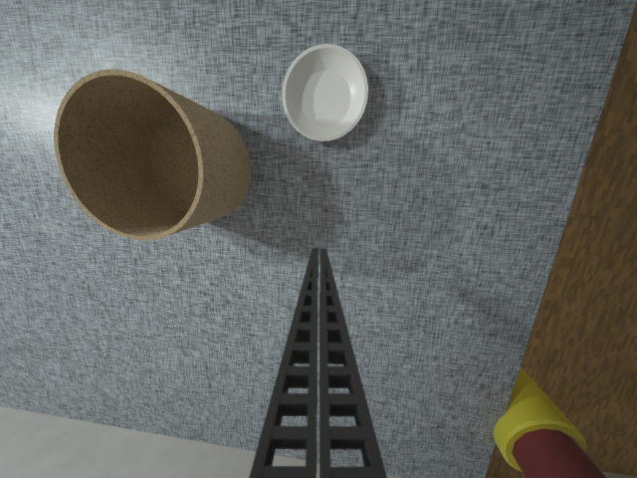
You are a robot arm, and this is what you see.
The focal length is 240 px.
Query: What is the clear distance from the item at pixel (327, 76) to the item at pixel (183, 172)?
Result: About 5.5 centimetres.
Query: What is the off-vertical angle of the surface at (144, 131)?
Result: About 1°.
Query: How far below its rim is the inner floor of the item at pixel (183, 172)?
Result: About 8.7 centimetres.
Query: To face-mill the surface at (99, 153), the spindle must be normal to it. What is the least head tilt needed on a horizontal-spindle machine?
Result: About 0°.
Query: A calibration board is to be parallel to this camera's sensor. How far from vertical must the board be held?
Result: About 74°.
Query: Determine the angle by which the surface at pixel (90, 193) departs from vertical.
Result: About 0°.
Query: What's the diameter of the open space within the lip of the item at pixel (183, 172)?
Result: About 11.6 centimetres.
